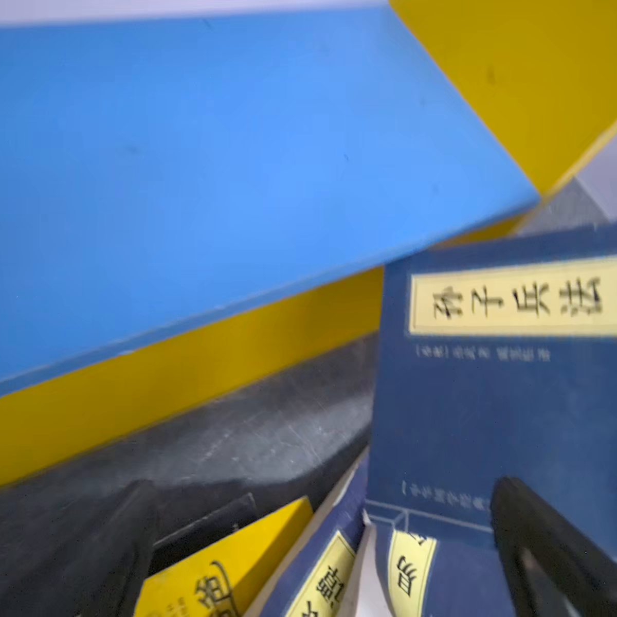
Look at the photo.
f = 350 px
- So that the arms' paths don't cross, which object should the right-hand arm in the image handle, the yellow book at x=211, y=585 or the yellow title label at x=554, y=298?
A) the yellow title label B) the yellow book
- A
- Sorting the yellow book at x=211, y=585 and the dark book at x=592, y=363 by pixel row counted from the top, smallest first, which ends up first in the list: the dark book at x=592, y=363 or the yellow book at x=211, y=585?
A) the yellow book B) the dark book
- B
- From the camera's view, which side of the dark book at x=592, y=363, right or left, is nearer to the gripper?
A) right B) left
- B
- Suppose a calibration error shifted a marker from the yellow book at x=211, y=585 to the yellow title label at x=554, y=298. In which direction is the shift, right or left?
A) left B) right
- B
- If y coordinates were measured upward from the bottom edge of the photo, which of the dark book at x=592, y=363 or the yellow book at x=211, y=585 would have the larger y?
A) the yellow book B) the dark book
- B
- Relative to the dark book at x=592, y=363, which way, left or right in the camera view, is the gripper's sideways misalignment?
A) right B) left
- B
